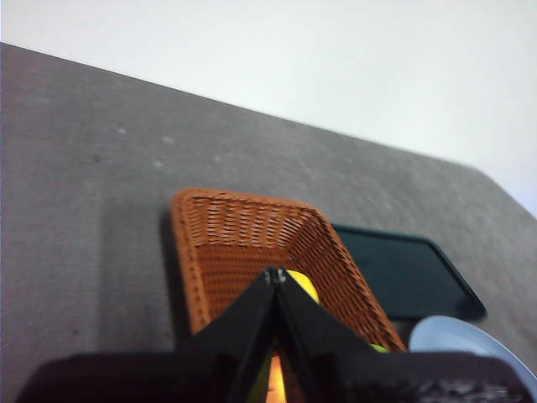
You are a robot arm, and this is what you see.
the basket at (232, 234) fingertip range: 0.313 meters
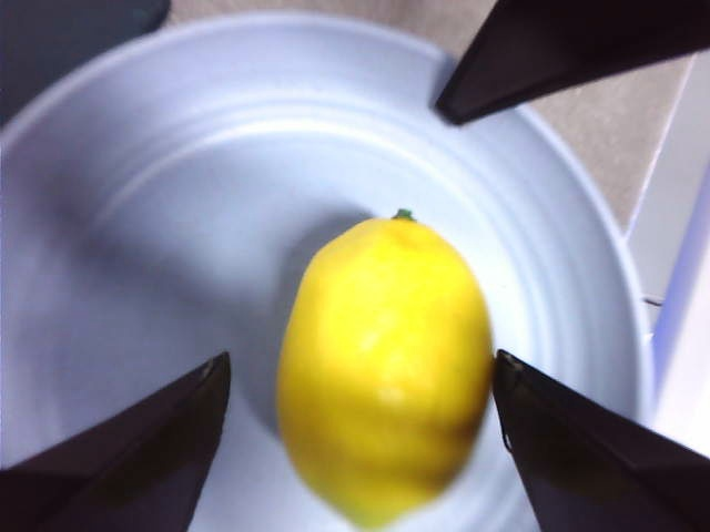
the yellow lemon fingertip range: 0.018 meters
